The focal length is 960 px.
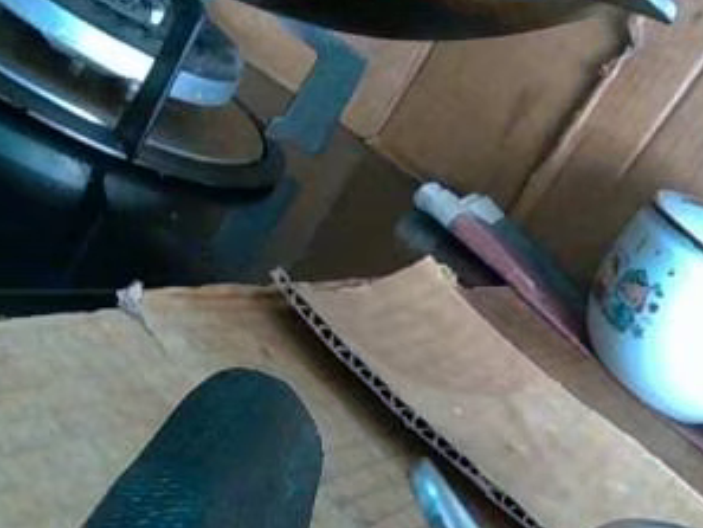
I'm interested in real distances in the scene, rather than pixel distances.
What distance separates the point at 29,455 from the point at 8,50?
0.222m

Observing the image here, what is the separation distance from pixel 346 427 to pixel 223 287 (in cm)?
6.0

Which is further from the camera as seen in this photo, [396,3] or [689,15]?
[689,15]

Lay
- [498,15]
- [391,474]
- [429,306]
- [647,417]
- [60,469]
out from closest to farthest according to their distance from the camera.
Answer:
1. [60,469]
2. [391,474]
3. [498,15]
4. [429,306]
5. [647,417]

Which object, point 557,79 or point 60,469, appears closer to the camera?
point 60,469

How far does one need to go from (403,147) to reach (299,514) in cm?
55.9

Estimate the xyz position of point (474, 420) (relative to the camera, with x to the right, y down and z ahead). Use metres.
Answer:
(0.039, 0.050, 0.304)

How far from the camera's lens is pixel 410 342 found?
336 mm

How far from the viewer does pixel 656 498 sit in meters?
0.334

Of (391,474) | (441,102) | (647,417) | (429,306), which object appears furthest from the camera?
(441,102)

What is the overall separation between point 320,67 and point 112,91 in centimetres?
11.6

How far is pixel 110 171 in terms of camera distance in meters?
0.353

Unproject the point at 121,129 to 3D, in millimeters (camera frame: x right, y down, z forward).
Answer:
(-81, -48, 367)

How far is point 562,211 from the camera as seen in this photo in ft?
1.922

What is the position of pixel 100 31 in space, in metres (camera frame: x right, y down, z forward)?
(-0.090, -0.084, 0.377)

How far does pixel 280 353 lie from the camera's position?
284mm

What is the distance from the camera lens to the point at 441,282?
0.398 meters

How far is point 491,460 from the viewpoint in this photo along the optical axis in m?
0.283

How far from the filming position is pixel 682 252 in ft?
1.432

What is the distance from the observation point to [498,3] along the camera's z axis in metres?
0.314

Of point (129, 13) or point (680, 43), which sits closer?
point (129, 13)

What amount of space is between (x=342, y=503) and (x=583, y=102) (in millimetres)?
408

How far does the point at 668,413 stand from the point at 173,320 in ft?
0.933
